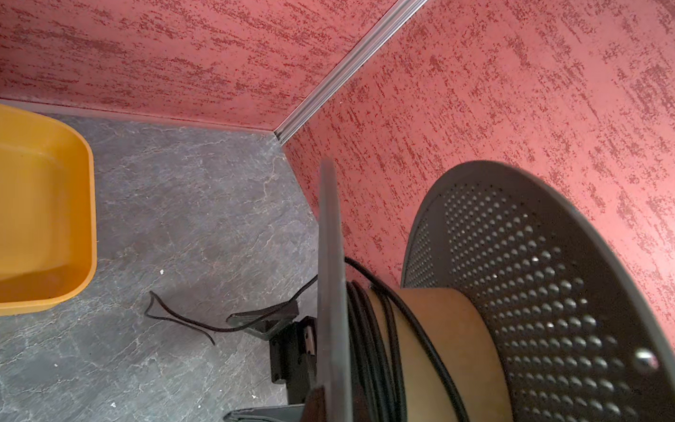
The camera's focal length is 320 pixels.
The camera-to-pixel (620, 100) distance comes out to 59.5 centimeters.
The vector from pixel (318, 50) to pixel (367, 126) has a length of 21.2 centimeters.
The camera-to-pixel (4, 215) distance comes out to 39.7 centimeters.
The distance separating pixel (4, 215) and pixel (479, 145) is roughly 81.6 centimeters.
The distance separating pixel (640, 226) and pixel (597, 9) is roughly 37.9 centimeters.
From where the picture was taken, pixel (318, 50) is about 75.4 centimeters away.
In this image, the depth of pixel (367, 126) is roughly 85.7 centimeters.
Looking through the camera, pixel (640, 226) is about 59.7 centimeters away.
